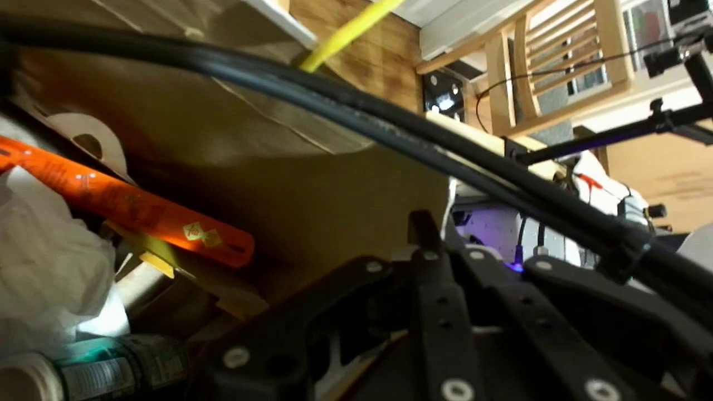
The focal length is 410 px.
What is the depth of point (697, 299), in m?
0.10
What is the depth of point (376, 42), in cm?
181.0
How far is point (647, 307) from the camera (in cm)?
10.2
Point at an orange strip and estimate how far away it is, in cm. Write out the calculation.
Position in the image: (151, 206)
Endpoints: (115, 224), (131, 185)
Size in the image = √((131 − 115)² + (224 − 185)²) = 42 px
Physical size ≈ 2.4 cm
Depth = focal length × physical size ÷ size in the image = 410 × 2.4 ÷ 42 = 23.4 cm
